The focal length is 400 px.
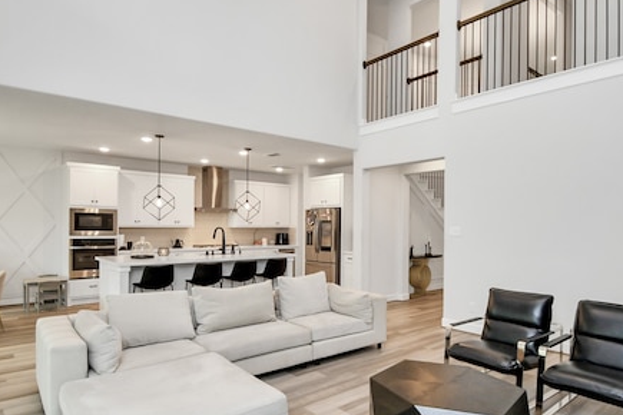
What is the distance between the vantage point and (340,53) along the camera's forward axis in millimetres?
6465

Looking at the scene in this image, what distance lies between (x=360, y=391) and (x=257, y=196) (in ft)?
20.6

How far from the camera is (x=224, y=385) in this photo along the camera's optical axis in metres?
2.37

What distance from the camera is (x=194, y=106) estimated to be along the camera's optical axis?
4760 mm

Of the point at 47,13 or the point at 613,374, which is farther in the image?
the point at 47,13

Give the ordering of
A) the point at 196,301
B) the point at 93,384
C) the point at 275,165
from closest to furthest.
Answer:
the point at 93,384, the point at 196,301, the point at 275,165

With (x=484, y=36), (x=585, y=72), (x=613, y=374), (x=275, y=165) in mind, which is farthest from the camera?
(x=275, y=165)

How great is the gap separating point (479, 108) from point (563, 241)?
186 cm

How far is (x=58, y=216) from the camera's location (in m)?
6.62

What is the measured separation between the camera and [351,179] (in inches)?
315

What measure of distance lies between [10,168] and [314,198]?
5341 millimetres

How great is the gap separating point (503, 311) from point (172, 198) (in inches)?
242

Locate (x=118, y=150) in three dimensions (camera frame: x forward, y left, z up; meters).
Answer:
(6.92, 3.37, 0.98)

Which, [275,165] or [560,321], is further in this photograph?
[275,165]

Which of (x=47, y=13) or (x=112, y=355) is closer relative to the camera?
(x=112, y=355)

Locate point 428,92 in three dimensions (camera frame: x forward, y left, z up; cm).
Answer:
(737, -207, 204)

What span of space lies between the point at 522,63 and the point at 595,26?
1673 millimetres

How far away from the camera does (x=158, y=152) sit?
280 inches

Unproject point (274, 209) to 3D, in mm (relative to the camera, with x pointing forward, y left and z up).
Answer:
(9425, 892, -61)

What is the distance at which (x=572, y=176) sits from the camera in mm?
4378

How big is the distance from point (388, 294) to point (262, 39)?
4.60 metres

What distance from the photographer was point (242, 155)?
7.40 metres

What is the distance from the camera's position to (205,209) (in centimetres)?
862
